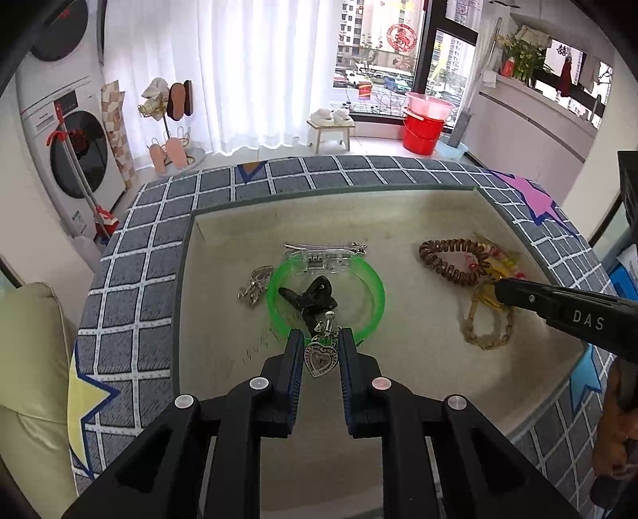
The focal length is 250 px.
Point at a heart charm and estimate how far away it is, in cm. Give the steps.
Location: (319, 357)
Endpoints: (312, 341), (328, 371)
Size in the image = √((328 − 312)² + (371 − 341)²) = 34 px
Real size ≈ 1.9 cm
Depth = focal length × real size / size in the image = 250 × 1.9 / 34 = 14.0 cm
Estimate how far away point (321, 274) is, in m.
0.175
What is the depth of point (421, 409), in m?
0.068
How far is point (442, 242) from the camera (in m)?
0.189
